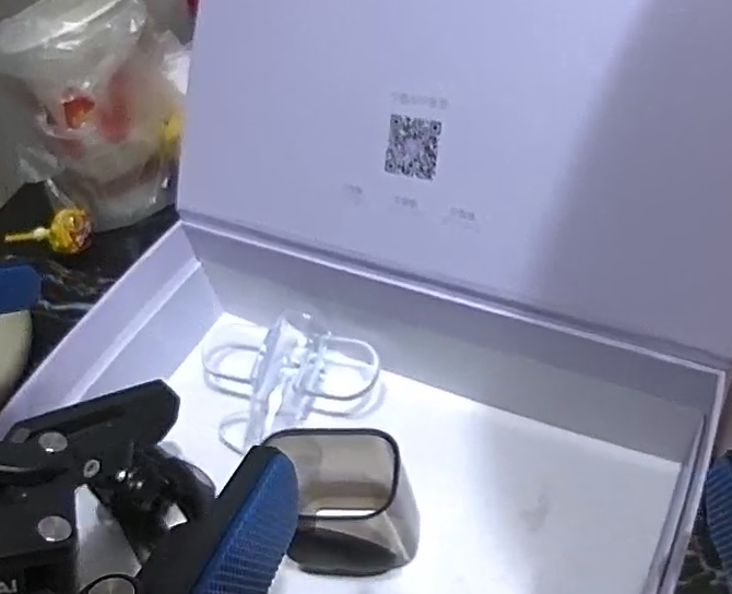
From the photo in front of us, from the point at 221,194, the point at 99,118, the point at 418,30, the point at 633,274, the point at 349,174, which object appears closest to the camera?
the point at 633,274

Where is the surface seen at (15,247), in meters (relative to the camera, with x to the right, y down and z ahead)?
(-0.235, -0.030, 0.403)

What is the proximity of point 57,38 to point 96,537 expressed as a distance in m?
0.240

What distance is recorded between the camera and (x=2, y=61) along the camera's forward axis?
32.0 cm

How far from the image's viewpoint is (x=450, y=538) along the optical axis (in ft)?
0.699

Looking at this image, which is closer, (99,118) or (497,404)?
(497,404)

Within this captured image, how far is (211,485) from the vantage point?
223 mm

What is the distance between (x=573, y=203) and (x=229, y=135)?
13.6 centimetres

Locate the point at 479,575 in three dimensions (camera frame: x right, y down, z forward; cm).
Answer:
(3.3, 9.0, 20.1)

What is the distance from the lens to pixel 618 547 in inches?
7.69

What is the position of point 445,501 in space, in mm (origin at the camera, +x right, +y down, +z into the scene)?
(25, 70, 223)

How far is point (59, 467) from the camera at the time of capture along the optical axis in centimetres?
13.6

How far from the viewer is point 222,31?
246mm

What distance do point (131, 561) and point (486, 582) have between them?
13.1 cm

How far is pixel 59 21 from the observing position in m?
0.307

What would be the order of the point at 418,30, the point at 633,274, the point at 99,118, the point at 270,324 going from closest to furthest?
the point at 633,274 → the point at 418,30 → the point at 270,324 → the point at 99,118

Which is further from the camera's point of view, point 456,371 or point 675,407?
point 456,371

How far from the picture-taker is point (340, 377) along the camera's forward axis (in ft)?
0.862

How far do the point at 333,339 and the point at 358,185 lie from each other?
65 mm

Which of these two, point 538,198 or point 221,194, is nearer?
point 538,198

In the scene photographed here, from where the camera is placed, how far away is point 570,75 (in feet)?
0.579

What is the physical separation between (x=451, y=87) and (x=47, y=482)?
156mm

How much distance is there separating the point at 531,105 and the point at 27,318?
26.7 centimetres
